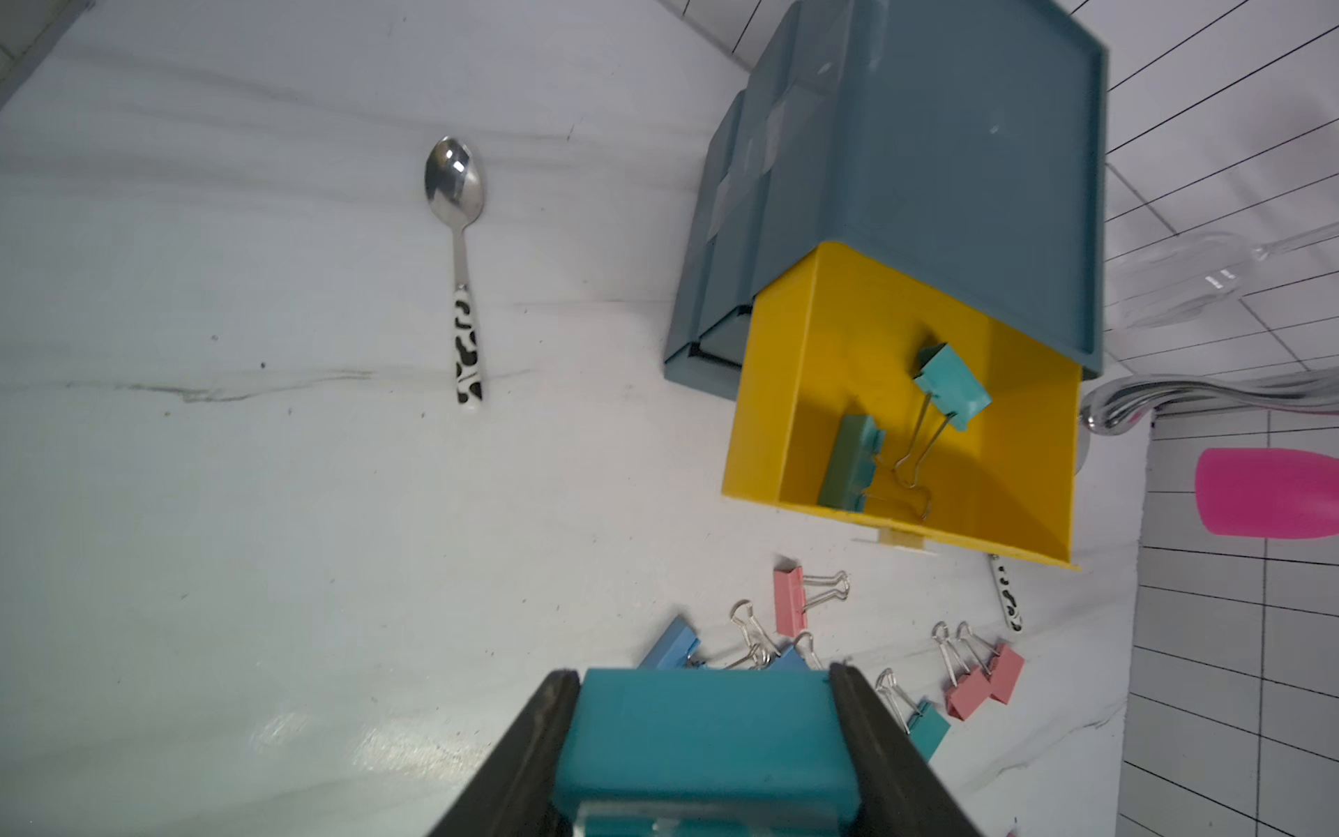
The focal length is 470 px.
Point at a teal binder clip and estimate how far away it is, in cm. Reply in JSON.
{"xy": [927, 727], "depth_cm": 44.3}
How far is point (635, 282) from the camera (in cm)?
39.1
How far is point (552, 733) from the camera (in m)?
0.077
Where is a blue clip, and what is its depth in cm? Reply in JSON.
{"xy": [676, 643], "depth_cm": 35.9}
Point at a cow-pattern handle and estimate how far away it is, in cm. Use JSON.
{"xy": [467, 347], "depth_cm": 32.5}
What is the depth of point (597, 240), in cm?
38.2
